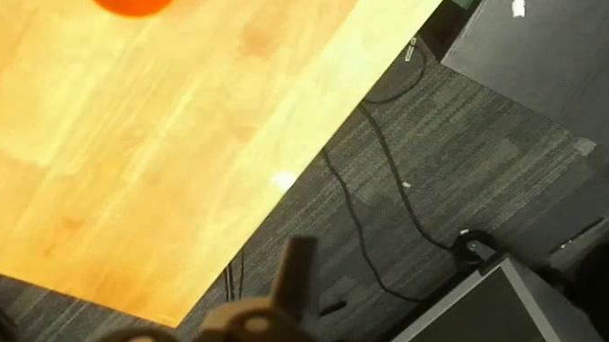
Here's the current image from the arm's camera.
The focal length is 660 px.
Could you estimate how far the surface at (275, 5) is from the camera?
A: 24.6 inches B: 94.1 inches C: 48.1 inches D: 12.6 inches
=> A: 24.6 inches
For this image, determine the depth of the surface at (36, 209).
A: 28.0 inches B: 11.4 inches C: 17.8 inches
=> A: 28.0 inches
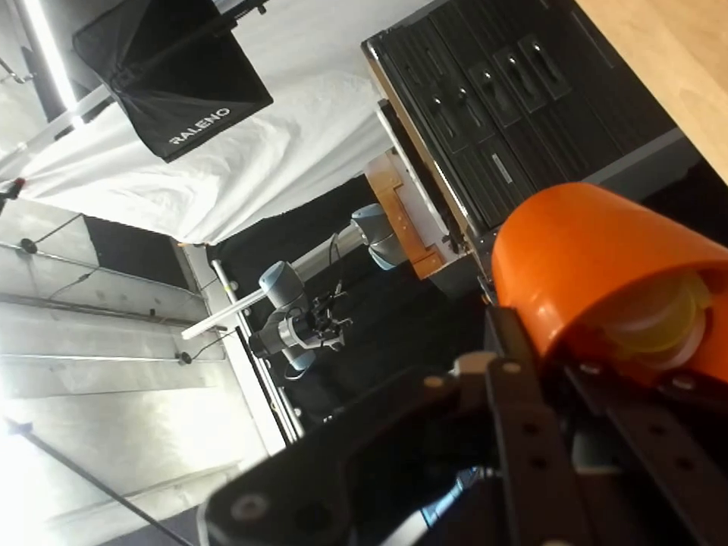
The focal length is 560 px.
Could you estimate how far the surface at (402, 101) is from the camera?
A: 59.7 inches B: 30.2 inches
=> A: 59.7 inches
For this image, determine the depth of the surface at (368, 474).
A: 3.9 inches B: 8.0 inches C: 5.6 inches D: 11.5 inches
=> A: 3.9 inches
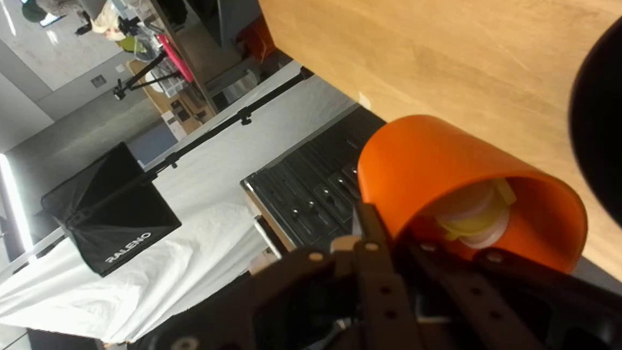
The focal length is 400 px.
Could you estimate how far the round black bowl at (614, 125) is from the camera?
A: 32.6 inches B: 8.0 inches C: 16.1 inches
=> B: 8.0 inches
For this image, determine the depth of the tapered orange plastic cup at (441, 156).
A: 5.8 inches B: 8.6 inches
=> A: 5.8 inches
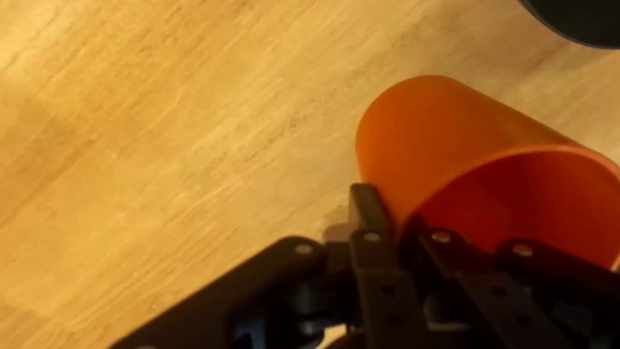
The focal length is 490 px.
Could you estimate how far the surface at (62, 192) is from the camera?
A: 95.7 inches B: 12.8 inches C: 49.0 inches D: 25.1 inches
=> B: 12.8 inches
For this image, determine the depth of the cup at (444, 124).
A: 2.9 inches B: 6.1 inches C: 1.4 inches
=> B: 6.1 inches
